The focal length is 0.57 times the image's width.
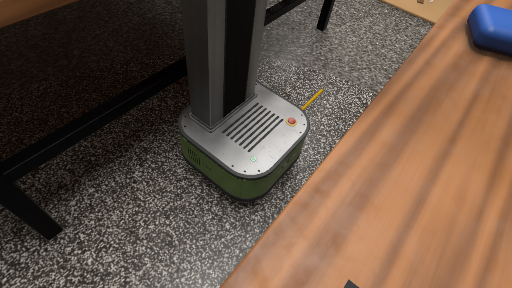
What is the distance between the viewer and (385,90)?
0.490 m

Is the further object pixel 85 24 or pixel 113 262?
pixel 85 24

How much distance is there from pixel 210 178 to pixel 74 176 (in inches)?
23.06

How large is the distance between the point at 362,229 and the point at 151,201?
1060mm

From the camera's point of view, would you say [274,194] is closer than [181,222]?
No

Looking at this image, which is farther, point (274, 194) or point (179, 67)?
point (274, 194)

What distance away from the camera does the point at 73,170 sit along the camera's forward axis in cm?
127.8

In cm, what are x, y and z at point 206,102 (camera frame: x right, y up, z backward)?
(-17.7, 14.8, -105.8)

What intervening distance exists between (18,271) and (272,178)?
37.30 inches

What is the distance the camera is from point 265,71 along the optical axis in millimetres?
1810

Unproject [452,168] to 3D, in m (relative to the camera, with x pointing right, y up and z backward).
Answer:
(0.268, -0.033, -0.405)

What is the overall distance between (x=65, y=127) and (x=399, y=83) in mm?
938

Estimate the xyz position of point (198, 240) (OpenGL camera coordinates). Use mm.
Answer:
(-224, -375, -1154)

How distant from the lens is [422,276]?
12.30 inches

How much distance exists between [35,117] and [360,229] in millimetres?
1620

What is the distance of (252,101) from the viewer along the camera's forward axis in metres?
1.289

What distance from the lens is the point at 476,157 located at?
422 mm

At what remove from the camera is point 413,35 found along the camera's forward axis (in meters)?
2.244

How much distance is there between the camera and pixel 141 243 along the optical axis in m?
1.125

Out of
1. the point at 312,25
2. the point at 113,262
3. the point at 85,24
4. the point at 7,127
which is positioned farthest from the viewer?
the point at 312,25

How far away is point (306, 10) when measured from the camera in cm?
230.4

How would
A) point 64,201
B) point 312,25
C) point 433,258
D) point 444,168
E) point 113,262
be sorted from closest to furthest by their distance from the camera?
point 433,258
point 444,168
point 113,262
point 64,201
point 312,25

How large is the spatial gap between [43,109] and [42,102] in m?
0.052
